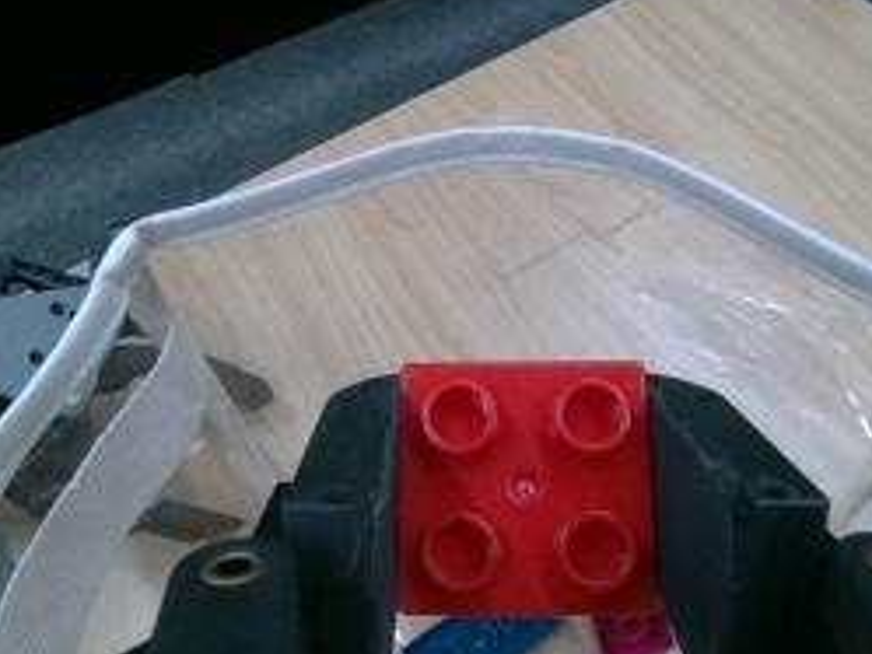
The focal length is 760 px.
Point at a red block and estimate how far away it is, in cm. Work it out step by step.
Pixel: (523, 431)
Endpoints: (528, 361), (528, 613)
Size in pixels = 613 - 361 = 252 px
Actual size: about 3.3 cm
Depth = focal length * actual size / size in pixels = 760 * 3.3 / 252 = 10.0 cm
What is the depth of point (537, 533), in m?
0.100
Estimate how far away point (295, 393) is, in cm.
40.0
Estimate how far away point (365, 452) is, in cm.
8.3
